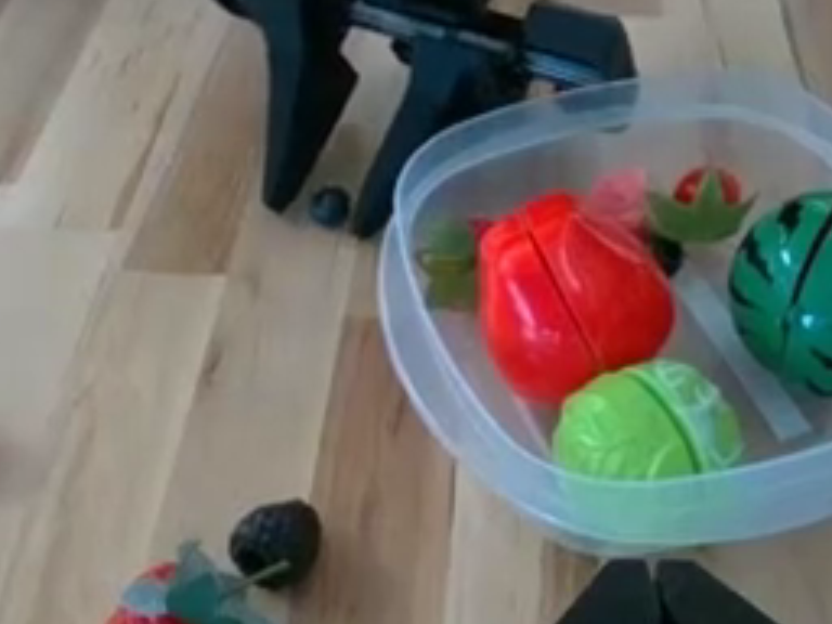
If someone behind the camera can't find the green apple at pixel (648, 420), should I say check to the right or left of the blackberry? right
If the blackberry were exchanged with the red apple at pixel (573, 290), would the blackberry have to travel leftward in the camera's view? no
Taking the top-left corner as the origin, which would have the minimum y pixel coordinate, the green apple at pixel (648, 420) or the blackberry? the green apple
